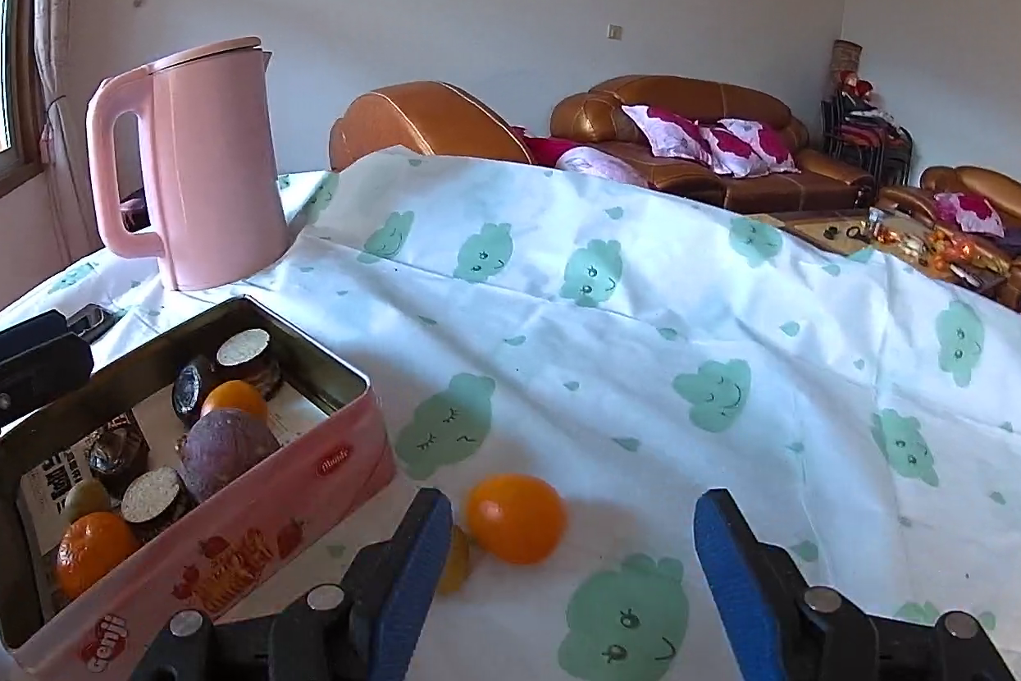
### If the picture were rotated 90 degrees to the left, would the pink kettle sit above or below the orange at [516, 515]?
below

### If a flash went off at the camera, which object would its light reach last, the pink kettle or the orange at [516, 515]?
the pink kettle

### Counting pixel rows from the top of the image, which of the orange at [516, 515] or the pink kettle has the higher row index?
the orange

### Should a gripper that must stay clear of the orange at [516, 515] avoid moving left from the pink kettle, as seen by the camera?
no

### Which image half, right or left, should the arm drop a lid in so it is on the other side from the part of the pink tin box at [238, 523]?
right

### In a NumPy image array indexed as img[row, col] with row 0 at the top, is the row index of the pink kettle larger than that of the orange at [516, 515]?
no

